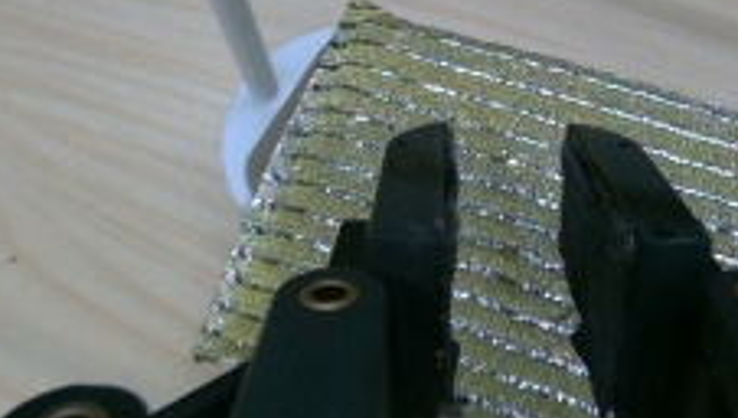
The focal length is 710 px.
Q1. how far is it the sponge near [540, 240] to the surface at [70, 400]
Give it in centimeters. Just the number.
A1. 10.0

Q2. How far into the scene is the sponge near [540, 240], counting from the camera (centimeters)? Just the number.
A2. 14.5

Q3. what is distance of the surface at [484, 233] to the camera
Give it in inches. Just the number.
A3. 5.7

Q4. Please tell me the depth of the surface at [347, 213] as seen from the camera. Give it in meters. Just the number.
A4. 0.154

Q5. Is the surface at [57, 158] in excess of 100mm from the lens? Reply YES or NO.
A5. YES

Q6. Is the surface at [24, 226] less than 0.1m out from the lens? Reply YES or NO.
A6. NO

